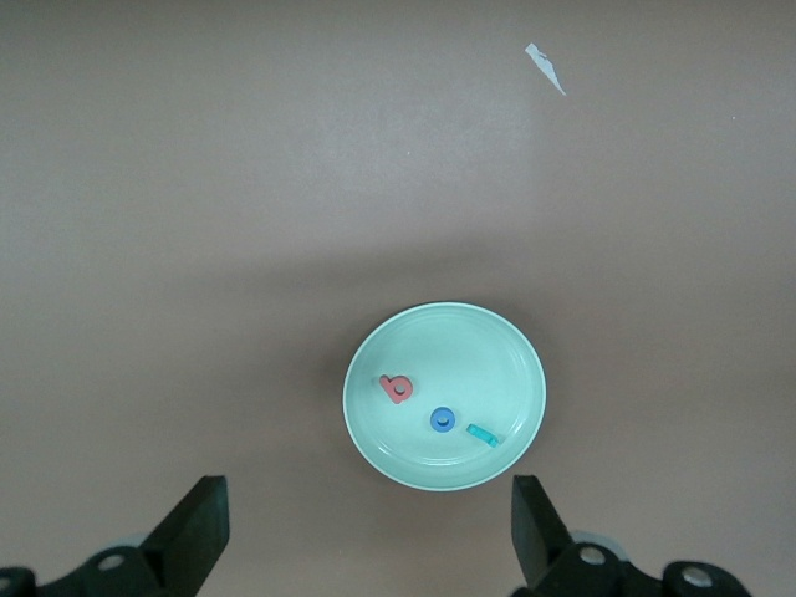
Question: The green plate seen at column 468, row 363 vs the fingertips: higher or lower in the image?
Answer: higher

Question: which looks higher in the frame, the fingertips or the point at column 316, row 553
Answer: the fingertips

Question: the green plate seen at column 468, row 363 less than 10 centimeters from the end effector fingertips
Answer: no

